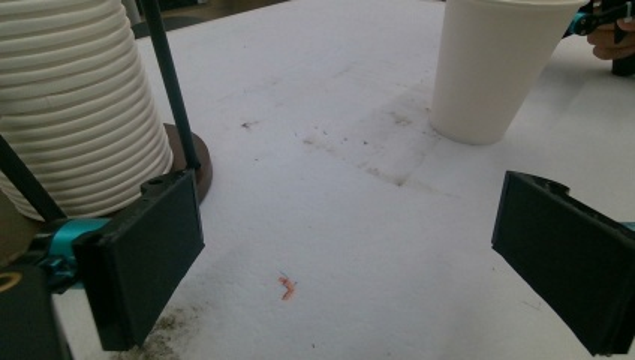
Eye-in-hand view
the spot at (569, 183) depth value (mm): 192
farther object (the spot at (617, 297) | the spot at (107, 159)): spot at (107, 159)
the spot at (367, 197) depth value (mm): 179
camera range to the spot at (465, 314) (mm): 127
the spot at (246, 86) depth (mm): 288
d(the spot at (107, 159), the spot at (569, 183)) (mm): 249
